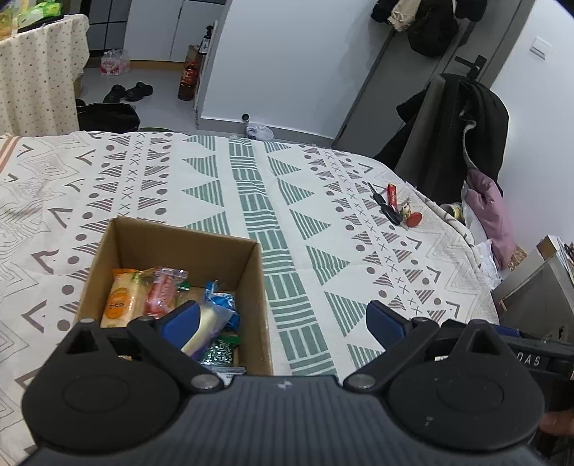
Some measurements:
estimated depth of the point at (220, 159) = 0.527 m
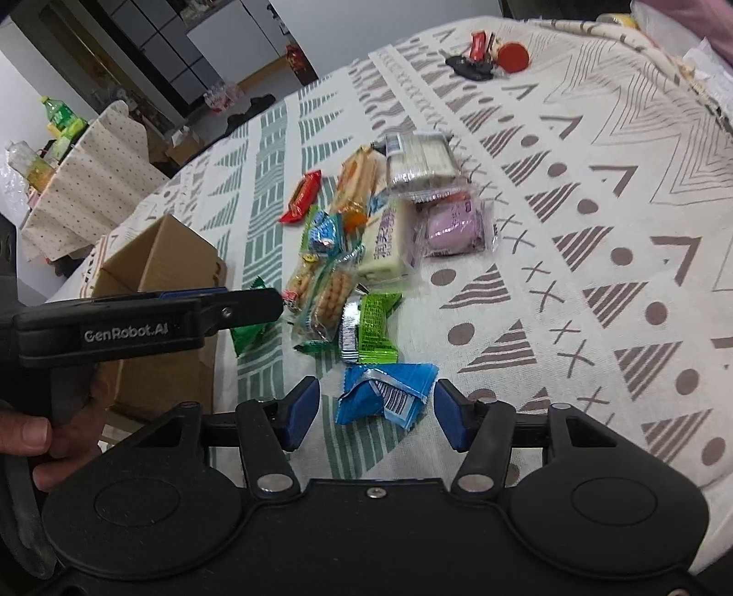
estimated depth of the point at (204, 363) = 0.286 m
